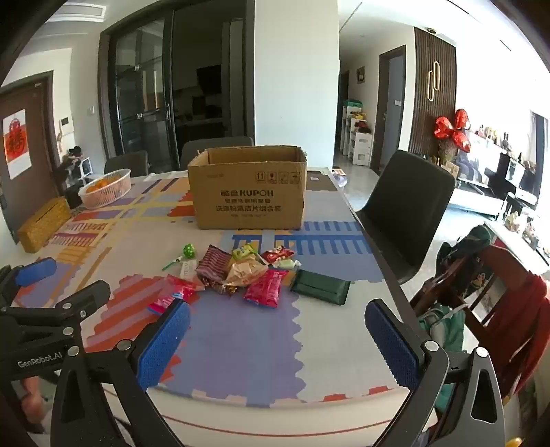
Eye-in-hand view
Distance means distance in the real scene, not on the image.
Between pixel (198, 76) and pixel (258, 176), the distance is two hundred fourteen centimetres.
The depth of pixel (130, 95) is one hundred twenty-eight centimetres.
Pixel (382, 361) and pixel (442, 147) differ in depth, and the closer of them is pixel (382, 361).
The picture puts pixel (258, 176) at a depth of thirty-eight centimetres.
Between pixel (301, 215) and pixel (382, 361), the distance is thirty-one centimetres.
Measured from the camera, pixel (198, 76) is one hundred sixty-two centimetres away.
From pixel (139, 248) to pixel (130, 95) it is one hundred ninety-three centimetres.
